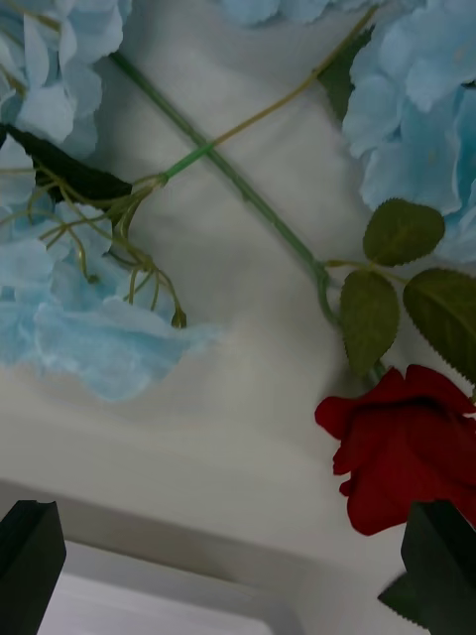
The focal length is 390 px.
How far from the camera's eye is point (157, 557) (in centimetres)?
25.7

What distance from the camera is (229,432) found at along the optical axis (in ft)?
0.81

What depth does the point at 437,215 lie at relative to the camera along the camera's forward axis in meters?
0.15

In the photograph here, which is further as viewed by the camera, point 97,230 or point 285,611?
point 285,611

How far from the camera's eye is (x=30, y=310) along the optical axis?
0.16 meters

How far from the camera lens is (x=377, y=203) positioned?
7.44 inches

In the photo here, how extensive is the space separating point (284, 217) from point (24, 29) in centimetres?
15.4

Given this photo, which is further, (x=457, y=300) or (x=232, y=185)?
(x=232, y=185)

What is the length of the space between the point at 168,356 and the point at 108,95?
15.7cm

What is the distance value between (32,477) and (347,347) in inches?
8.47

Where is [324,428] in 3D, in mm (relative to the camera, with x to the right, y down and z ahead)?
(55, 69, 242)

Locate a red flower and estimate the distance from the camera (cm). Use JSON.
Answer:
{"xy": [403, 461], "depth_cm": 18.7}

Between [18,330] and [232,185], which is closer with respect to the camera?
[18,330]

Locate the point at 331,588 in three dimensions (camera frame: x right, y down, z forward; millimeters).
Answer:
(65, 184, 260)

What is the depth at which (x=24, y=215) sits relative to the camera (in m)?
0.18

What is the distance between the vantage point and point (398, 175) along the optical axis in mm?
180

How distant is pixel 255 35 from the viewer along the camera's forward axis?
216mm

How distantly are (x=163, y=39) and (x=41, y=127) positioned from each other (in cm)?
9.3
